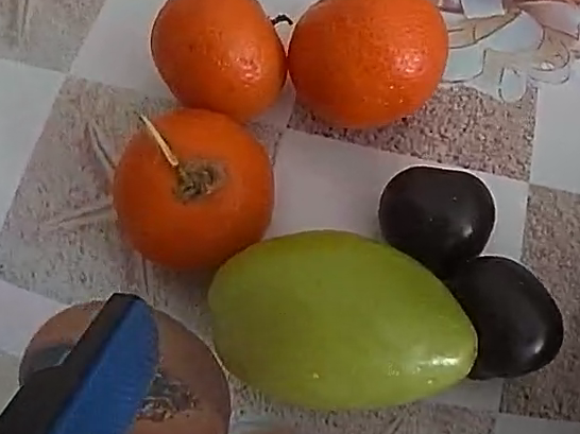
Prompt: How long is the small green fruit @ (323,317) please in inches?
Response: 1.9 inches.

